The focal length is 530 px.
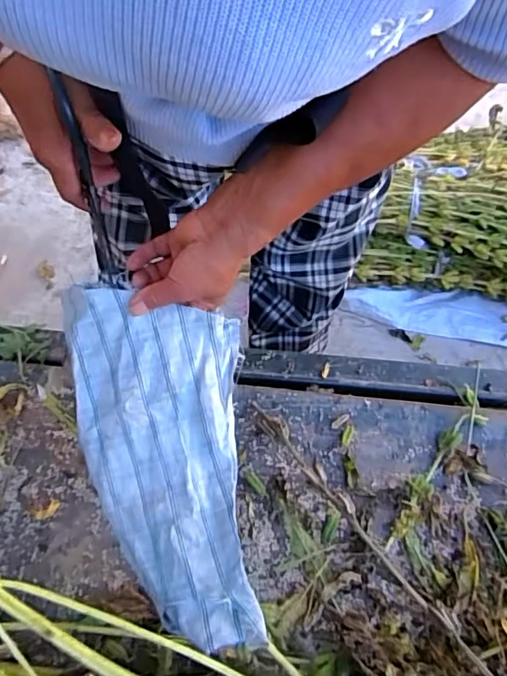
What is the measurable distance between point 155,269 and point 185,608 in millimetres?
282

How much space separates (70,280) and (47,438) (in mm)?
713

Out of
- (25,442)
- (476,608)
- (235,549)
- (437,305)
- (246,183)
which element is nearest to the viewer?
(246,183)

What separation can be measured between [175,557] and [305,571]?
0.14 m

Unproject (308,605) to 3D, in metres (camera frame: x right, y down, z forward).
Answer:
(0.049, 0.239, 0.480)

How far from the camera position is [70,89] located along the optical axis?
375 millimetres

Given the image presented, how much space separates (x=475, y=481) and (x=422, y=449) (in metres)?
0.06

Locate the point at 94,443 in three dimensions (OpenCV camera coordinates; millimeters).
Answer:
(-137, 91, 461)

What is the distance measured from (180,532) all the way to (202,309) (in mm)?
187

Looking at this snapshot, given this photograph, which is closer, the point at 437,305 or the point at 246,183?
the point at 246,183

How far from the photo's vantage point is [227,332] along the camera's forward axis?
1.603 ft

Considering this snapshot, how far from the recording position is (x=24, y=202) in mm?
1283

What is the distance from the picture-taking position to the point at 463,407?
56.1 centimetres

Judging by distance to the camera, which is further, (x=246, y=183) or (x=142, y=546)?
(x=142, y=546)

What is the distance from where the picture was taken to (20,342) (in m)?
0.59

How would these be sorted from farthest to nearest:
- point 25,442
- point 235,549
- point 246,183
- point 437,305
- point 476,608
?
point 437,305
point 25,442
point 476,608
point 235,549
point 246,183

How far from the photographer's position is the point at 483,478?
1.753ft

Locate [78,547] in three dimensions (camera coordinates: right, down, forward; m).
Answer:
(-0.164, 0.197, 0.504)

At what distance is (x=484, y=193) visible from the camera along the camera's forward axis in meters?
1.08

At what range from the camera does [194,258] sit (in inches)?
16.56

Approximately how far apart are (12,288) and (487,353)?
1064 millimetres

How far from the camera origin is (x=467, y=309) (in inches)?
48.33

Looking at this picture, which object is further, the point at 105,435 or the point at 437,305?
the point at 437,305
